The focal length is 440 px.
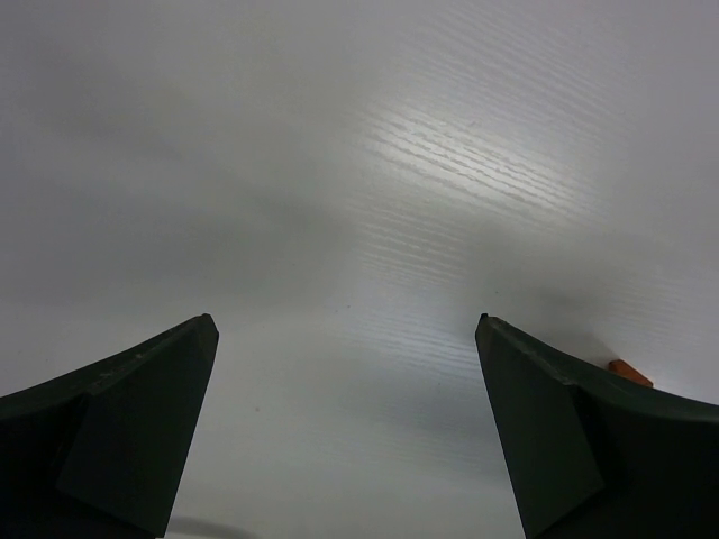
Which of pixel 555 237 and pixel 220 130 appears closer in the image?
pixel 220 130

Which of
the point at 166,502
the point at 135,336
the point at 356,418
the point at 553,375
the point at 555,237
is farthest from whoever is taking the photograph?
the point at 356,418

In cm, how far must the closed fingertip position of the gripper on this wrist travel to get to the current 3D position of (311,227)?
9.5

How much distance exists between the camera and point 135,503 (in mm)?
96

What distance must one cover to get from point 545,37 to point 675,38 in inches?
2.93

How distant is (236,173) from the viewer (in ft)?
0.71

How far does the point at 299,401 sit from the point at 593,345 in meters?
0.20

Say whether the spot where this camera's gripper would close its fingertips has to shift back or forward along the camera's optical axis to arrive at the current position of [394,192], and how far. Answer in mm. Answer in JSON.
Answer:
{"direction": "forward", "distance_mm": 84}

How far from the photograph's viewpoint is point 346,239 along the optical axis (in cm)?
23.8

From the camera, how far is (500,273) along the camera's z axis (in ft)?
0.86

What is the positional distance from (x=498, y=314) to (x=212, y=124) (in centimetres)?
19.3

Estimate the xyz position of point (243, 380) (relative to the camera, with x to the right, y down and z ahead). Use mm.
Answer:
(-71, 65, 258)

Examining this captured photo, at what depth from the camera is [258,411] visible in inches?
10.52

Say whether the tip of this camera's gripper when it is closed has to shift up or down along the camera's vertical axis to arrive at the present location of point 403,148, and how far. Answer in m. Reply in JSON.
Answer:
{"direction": "up", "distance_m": 0.081}

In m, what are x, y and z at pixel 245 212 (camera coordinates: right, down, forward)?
(-0.060, -0.029, 0.224)

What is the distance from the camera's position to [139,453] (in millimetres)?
98

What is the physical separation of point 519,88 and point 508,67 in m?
0.01

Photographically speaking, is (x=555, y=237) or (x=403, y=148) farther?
(x=555, y=237)

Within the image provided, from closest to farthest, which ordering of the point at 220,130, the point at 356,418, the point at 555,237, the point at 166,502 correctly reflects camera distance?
the point at 166,502, the point at 220,130, the point at 555,237, the point at 356,418

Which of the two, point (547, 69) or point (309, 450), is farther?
point (309, 450)

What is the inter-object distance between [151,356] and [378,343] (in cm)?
17.2

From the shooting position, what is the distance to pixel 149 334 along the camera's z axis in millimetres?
238

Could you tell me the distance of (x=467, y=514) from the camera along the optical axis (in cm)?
33.2

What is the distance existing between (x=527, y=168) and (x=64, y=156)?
0.760 ft

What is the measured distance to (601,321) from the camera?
0.29 metres

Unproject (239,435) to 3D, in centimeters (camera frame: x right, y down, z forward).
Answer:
(-7.7, 10.2, 27.1)

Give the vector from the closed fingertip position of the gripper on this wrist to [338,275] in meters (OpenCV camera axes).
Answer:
(-0.007, -0.015, 0.095)
